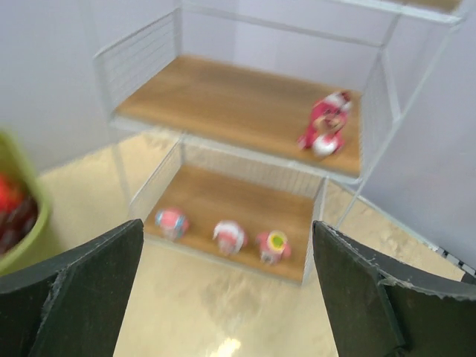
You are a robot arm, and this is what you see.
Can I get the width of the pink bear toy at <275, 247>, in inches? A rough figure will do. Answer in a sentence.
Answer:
The pink bear toy at <275, 247> has a width of 2 in.
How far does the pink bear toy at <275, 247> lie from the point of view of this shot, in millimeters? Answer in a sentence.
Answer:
The camera sees the pink bear toy at <275, 247> at a depth of 446 mm.
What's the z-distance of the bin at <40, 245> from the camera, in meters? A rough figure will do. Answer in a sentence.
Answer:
The bin at <40, 245> appears at a camera distance of 0.32 m.
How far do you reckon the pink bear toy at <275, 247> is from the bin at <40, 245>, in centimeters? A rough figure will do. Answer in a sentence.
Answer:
The 3D distance between the pink bear toy at <275, 247> and the bin at <40, 245> comes to 31 cm.
